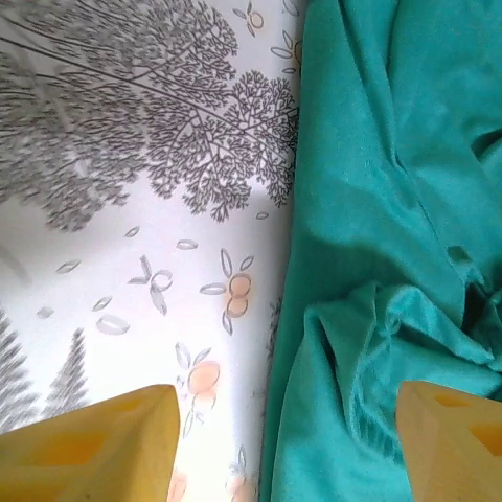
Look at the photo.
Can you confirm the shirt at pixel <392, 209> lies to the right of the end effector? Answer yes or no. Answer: Yes
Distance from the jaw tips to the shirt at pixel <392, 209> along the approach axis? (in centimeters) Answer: 10.8 centimeters
